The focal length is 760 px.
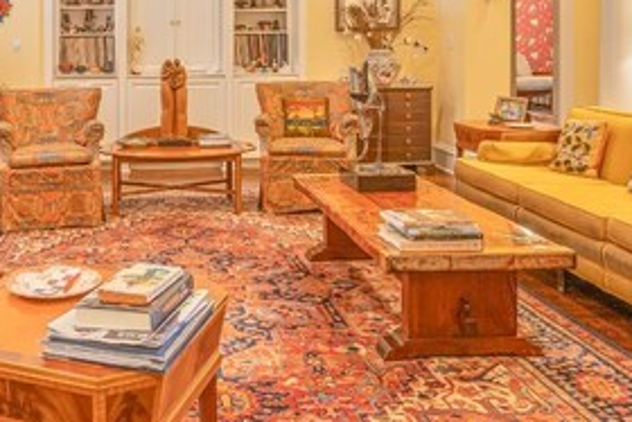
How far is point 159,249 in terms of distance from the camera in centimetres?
443

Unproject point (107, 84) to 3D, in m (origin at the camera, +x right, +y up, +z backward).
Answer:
(-1.98, 1.19, -6.92)

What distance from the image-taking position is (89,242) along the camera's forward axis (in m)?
4.52

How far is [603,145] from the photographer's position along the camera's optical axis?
4619mm

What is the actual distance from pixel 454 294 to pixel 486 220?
1.53 ft

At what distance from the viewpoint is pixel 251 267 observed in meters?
4.21

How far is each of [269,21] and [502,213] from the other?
3618mm

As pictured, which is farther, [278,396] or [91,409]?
[278,396]

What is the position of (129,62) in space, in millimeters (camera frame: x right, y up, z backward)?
(-1783, 1427, -7004)

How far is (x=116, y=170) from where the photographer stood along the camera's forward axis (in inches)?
202

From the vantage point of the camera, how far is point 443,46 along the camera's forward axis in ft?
24.1

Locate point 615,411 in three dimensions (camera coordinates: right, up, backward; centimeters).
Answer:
(95, -64, -286)

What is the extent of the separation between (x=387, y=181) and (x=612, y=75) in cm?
203

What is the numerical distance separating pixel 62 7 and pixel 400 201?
4.54 meters

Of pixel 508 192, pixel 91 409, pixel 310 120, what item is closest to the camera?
pixel 91 409

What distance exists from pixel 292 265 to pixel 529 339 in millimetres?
1340

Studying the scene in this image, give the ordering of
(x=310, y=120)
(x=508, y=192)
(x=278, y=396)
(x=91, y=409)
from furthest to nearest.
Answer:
(x=310, y=120), (x=508, y=192), (x=278, y=396), (x=91, y=409)

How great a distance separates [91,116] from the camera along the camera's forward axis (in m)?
5.42

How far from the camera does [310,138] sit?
5795 millimetres

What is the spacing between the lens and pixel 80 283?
1.77 metres

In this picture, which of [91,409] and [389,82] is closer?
[91,409]

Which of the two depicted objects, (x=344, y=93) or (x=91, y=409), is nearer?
(x=91, y=409)

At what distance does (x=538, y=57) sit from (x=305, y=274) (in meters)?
8.53
